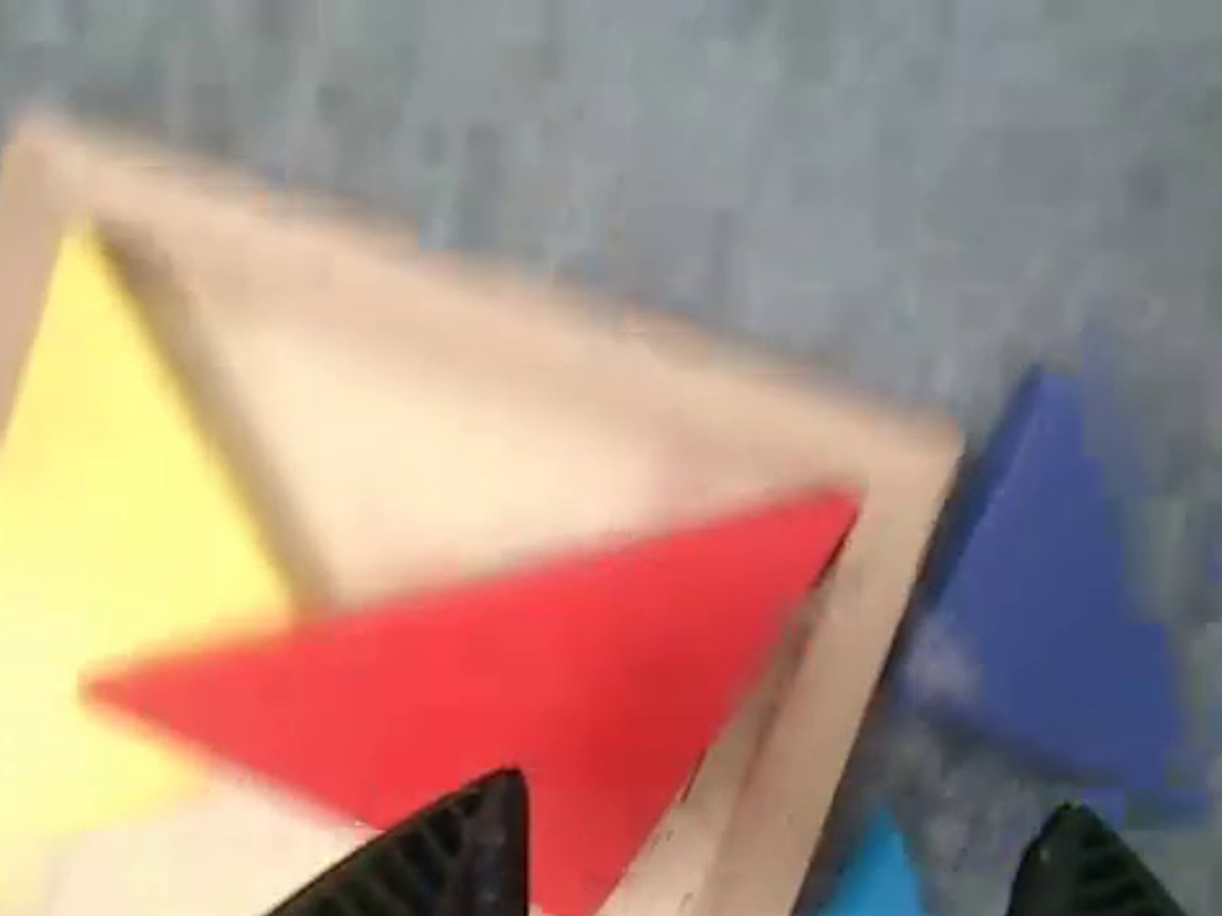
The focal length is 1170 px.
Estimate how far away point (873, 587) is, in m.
0.154
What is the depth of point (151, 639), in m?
0.153
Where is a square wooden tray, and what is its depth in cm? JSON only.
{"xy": [431, 416], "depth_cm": 15.5}
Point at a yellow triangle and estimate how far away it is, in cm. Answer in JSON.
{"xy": [120, 546], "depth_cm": 15.2}
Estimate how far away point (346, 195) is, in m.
0.154
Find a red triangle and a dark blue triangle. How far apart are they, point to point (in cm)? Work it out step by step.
Red triangle: pixel (592, 673), depth ≈ 15.4 cm
Dark blue triangle: pixel (1036, 650), depth ≈ 15.8 cm
Difference in the image plane ≈ 5.9 cm
Depth difference = 15.8 - 15.4 = 0.4 cm
Total distance = sqrt(difference in the image plane^2 + depth difference^2) = sqrt(5.9^2 + 0.4^2) = 5.9 cm
